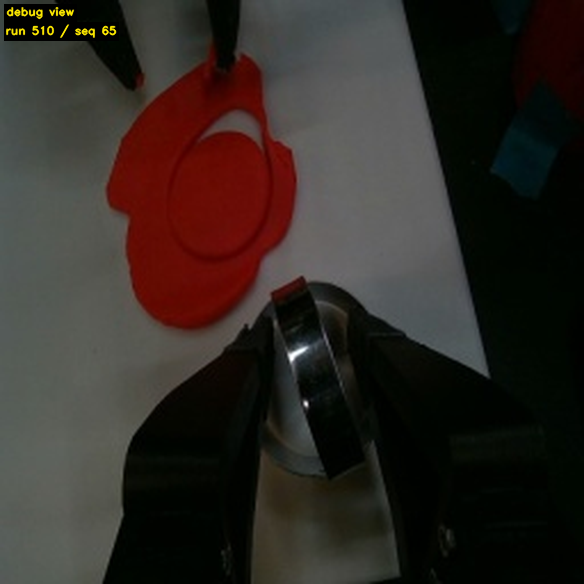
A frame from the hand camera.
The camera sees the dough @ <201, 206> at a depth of 16.3 cm.
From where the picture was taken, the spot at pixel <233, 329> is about 15.7 cm away.
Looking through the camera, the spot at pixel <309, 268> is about 15.7 cm away.
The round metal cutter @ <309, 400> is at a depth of 10.4 cm.
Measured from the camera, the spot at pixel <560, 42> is 12.9 cm away.
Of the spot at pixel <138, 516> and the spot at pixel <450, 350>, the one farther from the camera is the spot at pixel <450, 350>.
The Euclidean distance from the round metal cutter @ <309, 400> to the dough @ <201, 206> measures 9.1 cm.
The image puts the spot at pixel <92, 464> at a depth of 15.5 cm.
